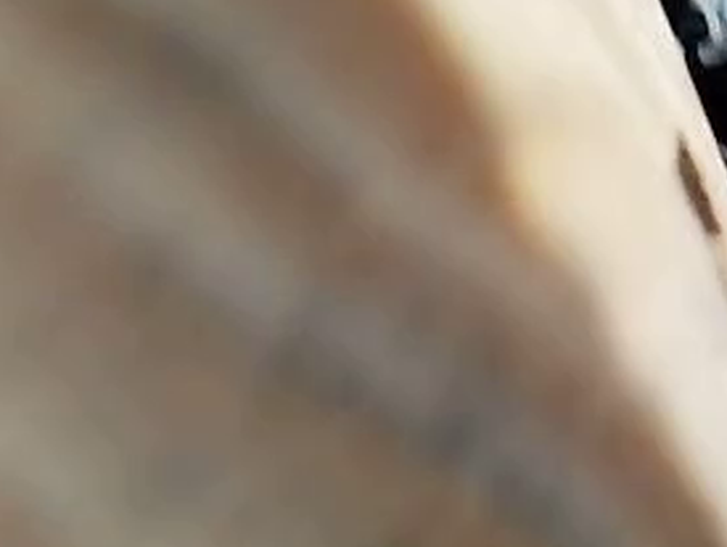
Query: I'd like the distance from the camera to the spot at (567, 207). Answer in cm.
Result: 5.0 cm.
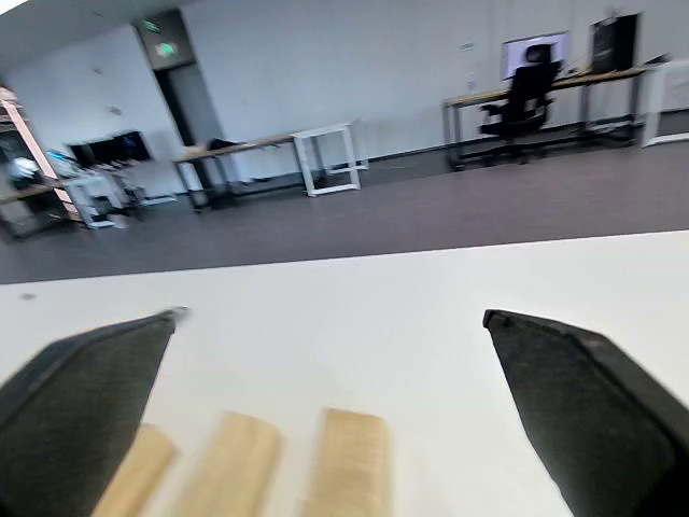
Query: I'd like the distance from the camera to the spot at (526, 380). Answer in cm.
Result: 7.9 cm.
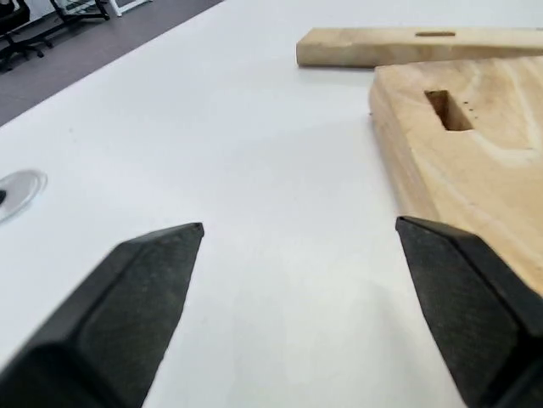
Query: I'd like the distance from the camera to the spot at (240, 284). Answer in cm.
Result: 13.5 cm.
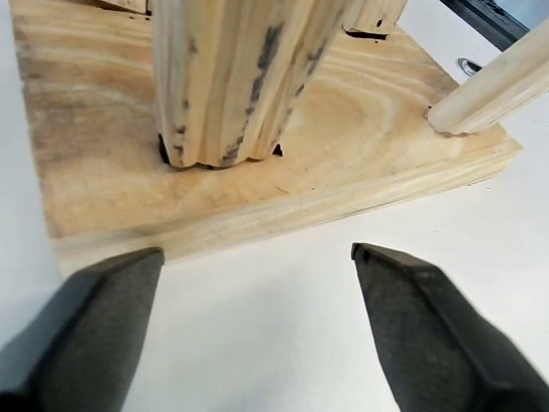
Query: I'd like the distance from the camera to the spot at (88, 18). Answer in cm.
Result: 15.0 cm.
